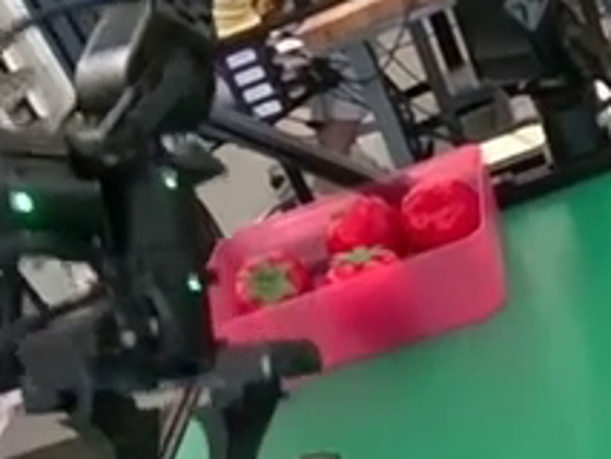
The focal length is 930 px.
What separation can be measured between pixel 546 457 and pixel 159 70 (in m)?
0.30

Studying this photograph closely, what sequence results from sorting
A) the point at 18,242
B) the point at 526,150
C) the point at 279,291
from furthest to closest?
the point at 526,150
the point at 279,291
the point at 18,242

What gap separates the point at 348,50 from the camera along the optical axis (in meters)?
2.43

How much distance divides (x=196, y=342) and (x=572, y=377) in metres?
0.23

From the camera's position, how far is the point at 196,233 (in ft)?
1.79

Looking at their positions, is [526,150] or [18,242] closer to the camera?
[18,242]

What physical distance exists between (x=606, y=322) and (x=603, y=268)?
0.08m

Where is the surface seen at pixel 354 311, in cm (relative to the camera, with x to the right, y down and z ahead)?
(3.8, 6.1, 69.4)

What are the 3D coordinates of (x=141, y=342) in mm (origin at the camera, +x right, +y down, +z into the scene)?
(-84, 60, 504)

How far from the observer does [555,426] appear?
53.7 centimetres

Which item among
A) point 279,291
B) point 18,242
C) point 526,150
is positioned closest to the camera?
point 18,242

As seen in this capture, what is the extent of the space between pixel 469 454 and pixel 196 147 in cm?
24.3

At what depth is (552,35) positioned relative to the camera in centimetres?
76.6

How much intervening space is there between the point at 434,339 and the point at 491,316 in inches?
1.80

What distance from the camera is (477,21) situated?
75.2cm

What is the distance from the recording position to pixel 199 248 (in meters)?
0.55

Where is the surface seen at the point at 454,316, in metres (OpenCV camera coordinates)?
(0.111, 0.065, 0.685)

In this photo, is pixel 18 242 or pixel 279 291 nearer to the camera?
pixel 18 242

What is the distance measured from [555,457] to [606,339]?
11.0 cm

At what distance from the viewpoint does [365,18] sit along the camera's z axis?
2.31 metres

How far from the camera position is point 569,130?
2.668 ft

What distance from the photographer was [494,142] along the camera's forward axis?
35.88 inches
